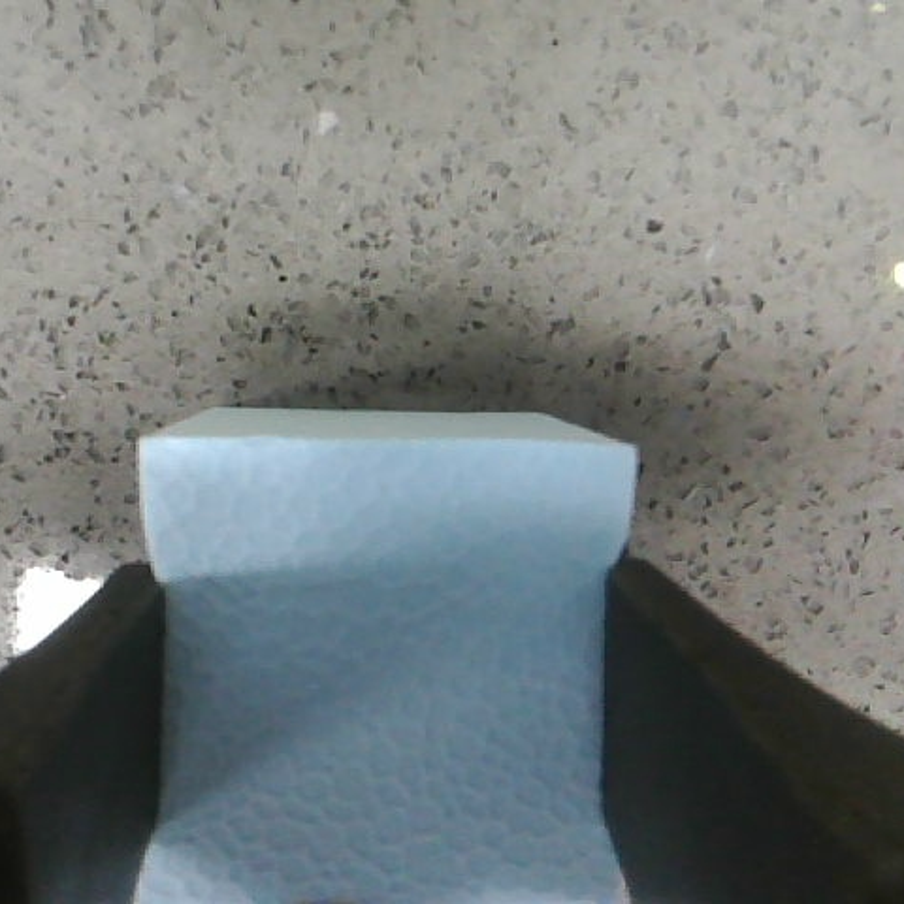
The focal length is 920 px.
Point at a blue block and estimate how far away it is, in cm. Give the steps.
Position in the image: (383, 579)
Opposite edges: (165, 656), (600, 658)
Size in the image = √((600 − 165)² + (658 − 656)²) = 435 px
Actual size ≈ 5.2 cm
Depth = focal length × actual size / size in the image = 920 × 5.2 / 435 = 11.0 cm
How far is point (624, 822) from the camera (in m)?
0.106
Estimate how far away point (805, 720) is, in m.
0.080
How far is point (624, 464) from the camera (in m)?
0.113
